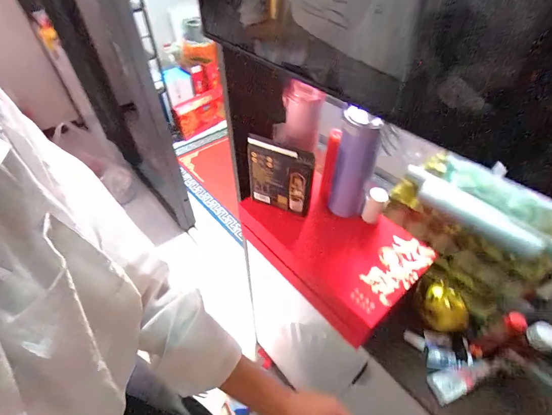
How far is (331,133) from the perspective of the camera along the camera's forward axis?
0.514m

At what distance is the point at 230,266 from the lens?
1871 millimetres

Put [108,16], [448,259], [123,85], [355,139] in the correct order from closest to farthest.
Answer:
[355,139] → [448,259] → [108,16] → [123,85]

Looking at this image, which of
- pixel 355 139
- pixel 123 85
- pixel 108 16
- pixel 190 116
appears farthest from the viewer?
pixel 190 116

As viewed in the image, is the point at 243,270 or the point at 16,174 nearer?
the point at 16,174

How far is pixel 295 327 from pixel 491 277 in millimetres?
978

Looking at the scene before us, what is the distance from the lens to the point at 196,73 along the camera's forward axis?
2338 millimetres

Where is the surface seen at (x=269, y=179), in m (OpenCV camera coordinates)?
(-0.012, -0.055, 0.560)

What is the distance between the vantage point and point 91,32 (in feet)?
3.521

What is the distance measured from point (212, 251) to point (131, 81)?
1.095 meters

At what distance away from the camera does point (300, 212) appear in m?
0.580

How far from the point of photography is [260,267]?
140.5cm

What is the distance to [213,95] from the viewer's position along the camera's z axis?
7.733 feet

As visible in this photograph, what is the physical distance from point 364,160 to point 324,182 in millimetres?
126

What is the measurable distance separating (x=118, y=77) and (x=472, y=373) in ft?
4.632

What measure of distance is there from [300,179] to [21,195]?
39.2 centimetres

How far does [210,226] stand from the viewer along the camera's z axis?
193.2 centimetres

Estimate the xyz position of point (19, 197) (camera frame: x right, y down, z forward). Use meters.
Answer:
(-0.177, -0.007, 0.199)

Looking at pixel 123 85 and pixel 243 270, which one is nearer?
pixel 123 85

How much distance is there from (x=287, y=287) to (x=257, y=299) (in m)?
0.176

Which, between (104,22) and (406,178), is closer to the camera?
(406,178)

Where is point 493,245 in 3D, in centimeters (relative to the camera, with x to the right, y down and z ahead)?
(39.4, 6.9, 52.1)

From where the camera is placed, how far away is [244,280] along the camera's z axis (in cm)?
182.9
